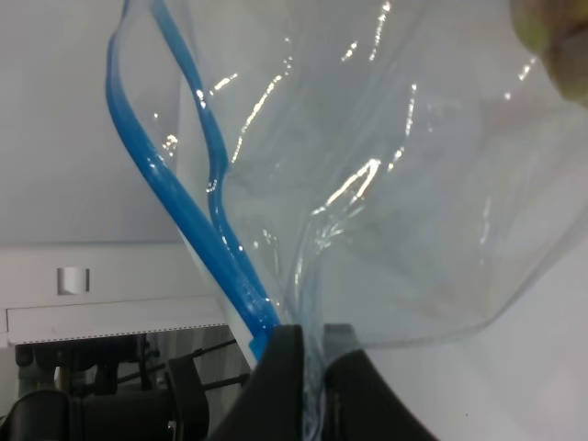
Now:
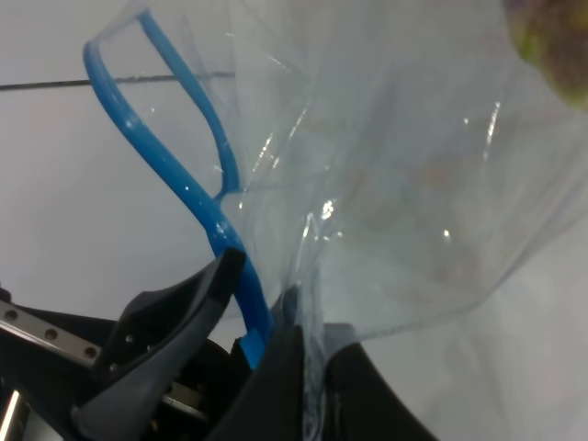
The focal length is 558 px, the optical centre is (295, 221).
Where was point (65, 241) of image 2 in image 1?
out of view
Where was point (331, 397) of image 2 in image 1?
on the gripper
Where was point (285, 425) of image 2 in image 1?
on the gripper
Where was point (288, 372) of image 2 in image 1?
on the gripper
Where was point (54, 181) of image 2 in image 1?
out of view
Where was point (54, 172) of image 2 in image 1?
out of view
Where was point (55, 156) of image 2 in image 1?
out of view
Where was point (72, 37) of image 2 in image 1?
out of view
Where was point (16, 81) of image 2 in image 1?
out of view
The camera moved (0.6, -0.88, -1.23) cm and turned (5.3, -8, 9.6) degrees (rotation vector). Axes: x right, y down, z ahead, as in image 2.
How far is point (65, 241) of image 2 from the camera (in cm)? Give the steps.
Match in image 1: out of view, so can't triangulate
Depth ≈ 51.0 cm
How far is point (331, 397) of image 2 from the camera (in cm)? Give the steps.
Match in image 1: it moves with the camera, so can't triangulate
Depth ≈ 9.4 cm
